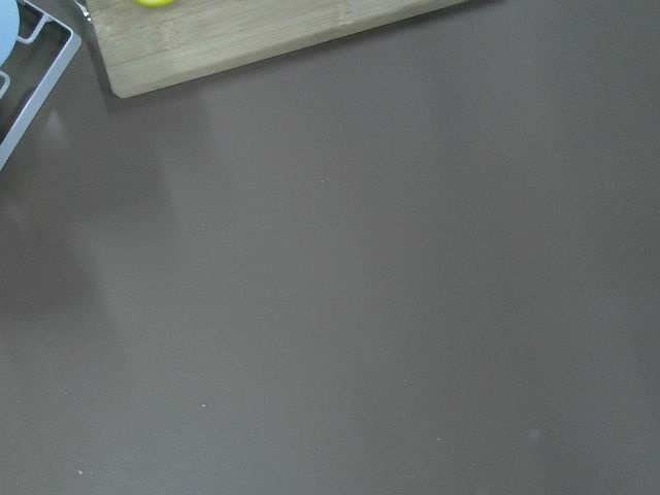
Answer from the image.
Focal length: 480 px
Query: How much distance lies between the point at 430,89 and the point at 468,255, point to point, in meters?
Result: 0.137
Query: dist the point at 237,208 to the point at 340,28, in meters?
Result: 0.161
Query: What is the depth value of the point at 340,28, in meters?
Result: 0.369
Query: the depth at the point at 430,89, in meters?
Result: 0.385
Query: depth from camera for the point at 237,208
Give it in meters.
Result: 0.381
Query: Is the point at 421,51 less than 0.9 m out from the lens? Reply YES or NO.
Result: YES
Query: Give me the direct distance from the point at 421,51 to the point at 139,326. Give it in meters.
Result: 0.314
